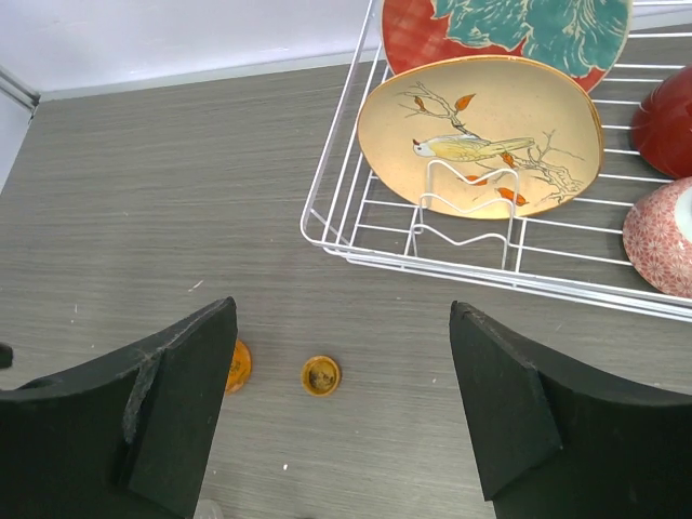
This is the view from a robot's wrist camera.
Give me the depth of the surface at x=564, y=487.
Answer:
The depth is 2.8 inches.
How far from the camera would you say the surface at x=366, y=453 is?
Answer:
16.0 inches or so.
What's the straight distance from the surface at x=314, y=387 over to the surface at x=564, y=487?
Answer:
~15.3 inches
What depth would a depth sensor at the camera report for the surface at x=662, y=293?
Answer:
The surface at x=662, y=293 sits about 14.7 inches away.
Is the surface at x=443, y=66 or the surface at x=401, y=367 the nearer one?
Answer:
It looks like the surface at x=443, y=66 is nearer.
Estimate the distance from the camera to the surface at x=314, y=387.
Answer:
The camera is 17.4 inches from the surface at x=314, y=387.
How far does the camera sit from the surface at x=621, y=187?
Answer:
That's 16.4 inches.
